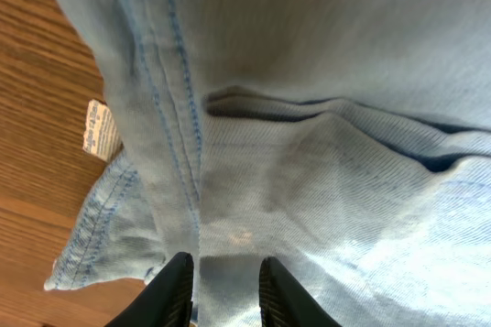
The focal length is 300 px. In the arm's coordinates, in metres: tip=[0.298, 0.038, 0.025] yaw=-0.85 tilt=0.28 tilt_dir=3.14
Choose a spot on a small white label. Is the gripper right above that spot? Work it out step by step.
Small white label: at (102, 145)
Going straight down, the gripper lands at: (238, 209)
Error right in the image: about -0.057 m
Error up in the image: about 0.017 m
Image right, in the arm's axes = (cos(yaw), sin(yaw)) = (cos(-0.85), sin(-0.85)) = (0.660, -0.751)
Image up, in the arm's axes = (-sin(yaw), cos(yaw)) = (0.751, 0.660)
Move = error right * image right + error up * image up = -0.057 * (0.660, -0.751) + 0.017 * (0.751, 0.660) = (-0.025, 0.054) m
New position = tip + move = (0.298, 0.038) + (-0.025, 0.054) = (0.273, 0.092) m
Length of the move = sqrt((-0.025)^2 + 0.054^2) = 0.060 m
Lined up (within 0.02 m)? 0.060 >= 0.02, so no
